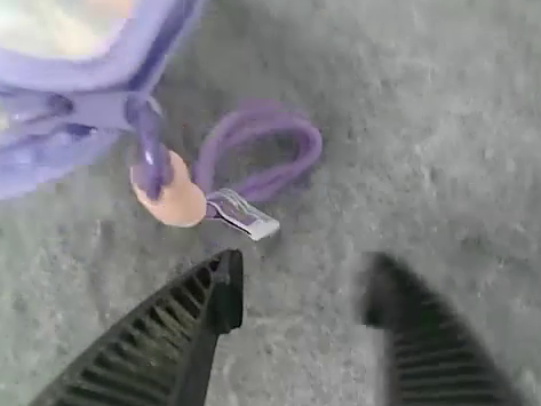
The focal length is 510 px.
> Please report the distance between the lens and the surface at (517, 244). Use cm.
approximately 21.6 centimeters
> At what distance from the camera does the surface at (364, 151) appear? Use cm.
approximately 23.5 centimeters
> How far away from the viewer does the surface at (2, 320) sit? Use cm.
approximately 24.5 centimeters
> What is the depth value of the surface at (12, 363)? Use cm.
approximately 24.1 centimeters
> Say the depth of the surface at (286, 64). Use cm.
approximately 25.0 centimeters
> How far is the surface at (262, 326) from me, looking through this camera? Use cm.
approximately 22.6 centimeters
